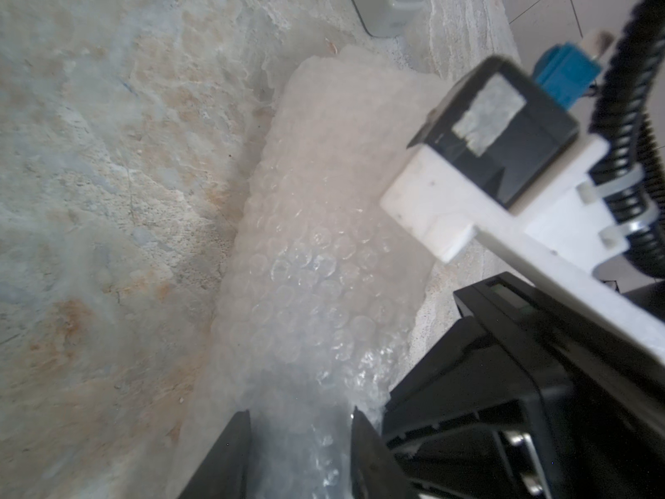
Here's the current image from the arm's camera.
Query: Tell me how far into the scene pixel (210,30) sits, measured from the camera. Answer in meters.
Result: 0.143 meters
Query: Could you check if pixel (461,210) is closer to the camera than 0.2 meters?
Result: yes
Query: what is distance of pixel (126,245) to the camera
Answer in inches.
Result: 4.3 inches
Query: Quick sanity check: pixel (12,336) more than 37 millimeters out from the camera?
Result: yes
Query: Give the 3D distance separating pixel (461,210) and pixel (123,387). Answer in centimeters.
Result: 13.4 centimeters
